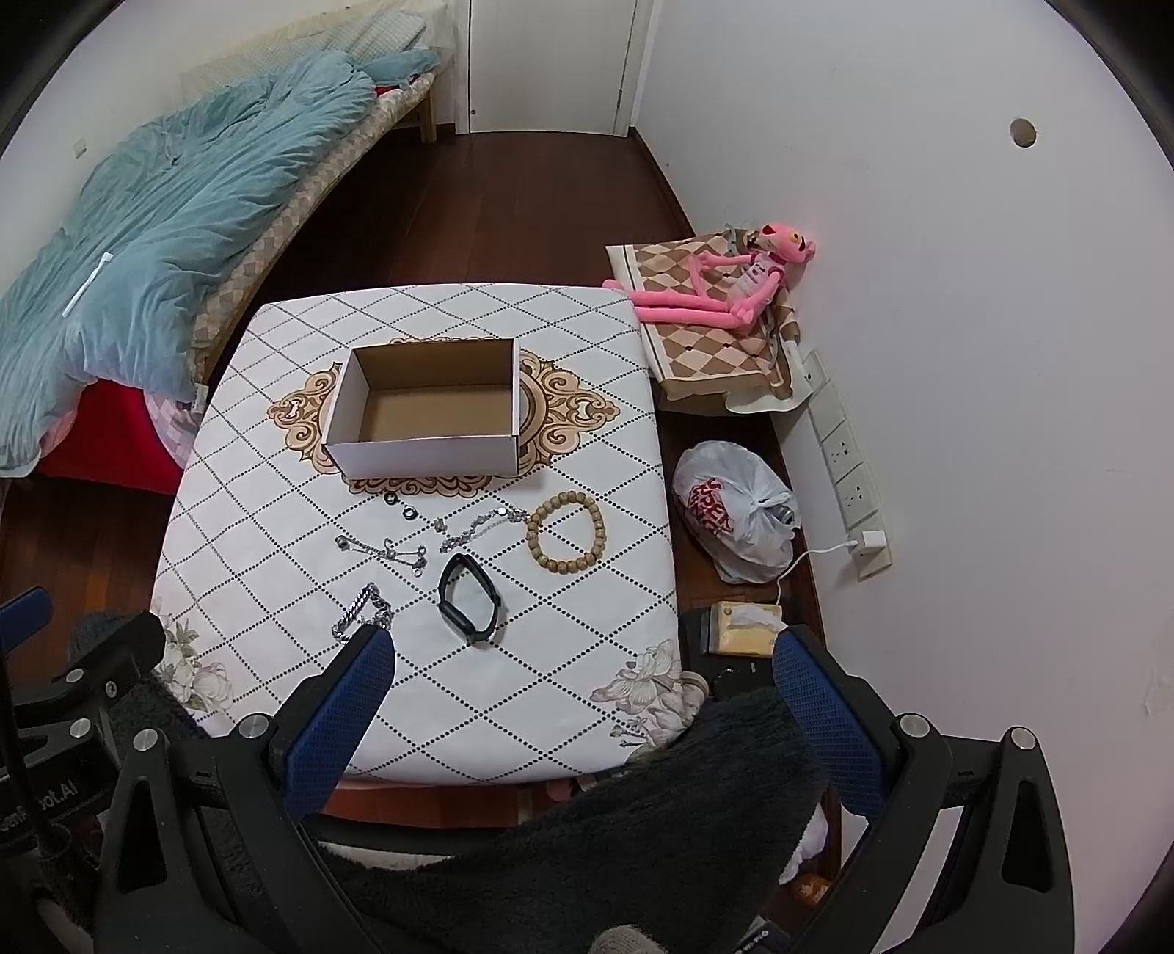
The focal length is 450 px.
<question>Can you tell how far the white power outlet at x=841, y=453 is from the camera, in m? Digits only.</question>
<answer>0.715</answer>
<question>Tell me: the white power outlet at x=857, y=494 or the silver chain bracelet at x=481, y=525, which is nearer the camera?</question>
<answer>silver chain bracelet</answer>
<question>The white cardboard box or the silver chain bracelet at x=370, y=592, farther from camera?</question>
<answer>white cardboard box</answer>
